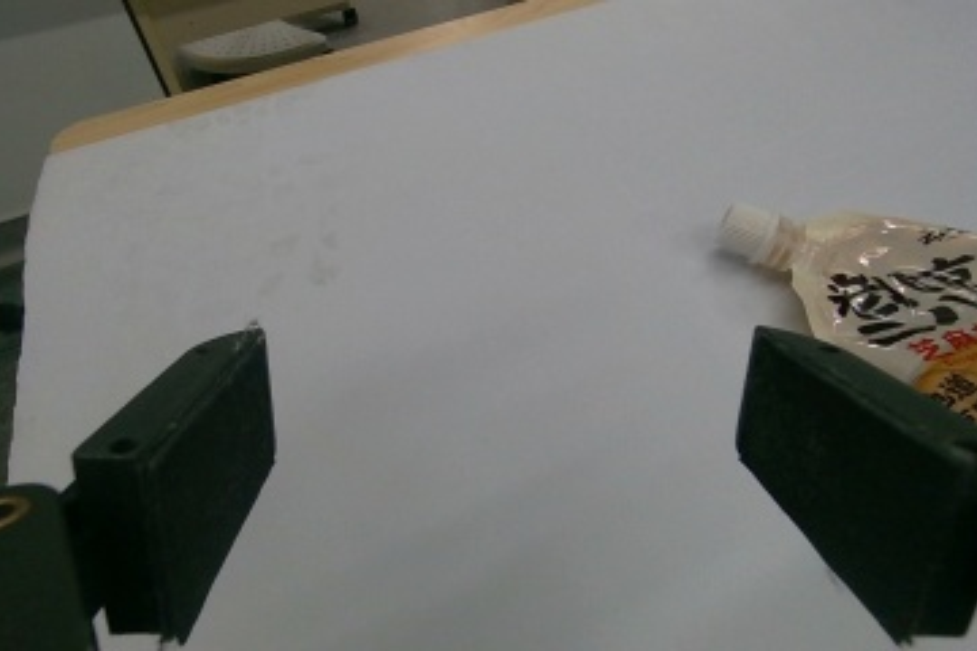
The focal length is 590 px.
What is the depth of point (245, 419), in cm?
8.8
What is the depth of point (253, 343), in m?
0.094
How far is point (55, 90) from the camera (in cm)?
115.0
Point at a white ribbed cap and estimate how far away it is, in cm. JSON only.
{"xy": [747, 237], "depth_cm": 21.4}
